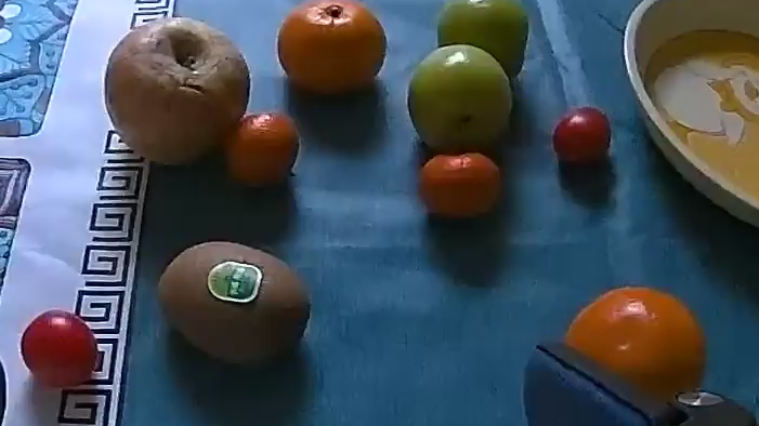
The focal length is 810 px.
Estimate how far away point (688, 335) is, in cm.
28.3
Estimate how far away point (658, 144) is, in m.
0.382
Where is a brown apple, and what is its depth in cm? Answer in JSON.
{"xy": [178, 91], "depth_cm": 36.4}
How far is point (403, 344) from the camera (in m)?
0.339
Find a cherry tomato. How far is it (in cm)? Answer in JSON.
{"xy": [581, 136], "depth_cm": 38.7}
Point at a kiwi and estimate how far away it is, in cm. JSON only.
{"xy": [235, 302], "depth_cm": 31.4}
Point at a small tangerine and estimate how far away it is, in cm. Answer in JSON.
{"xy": [262, 147], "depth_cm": 37.8}
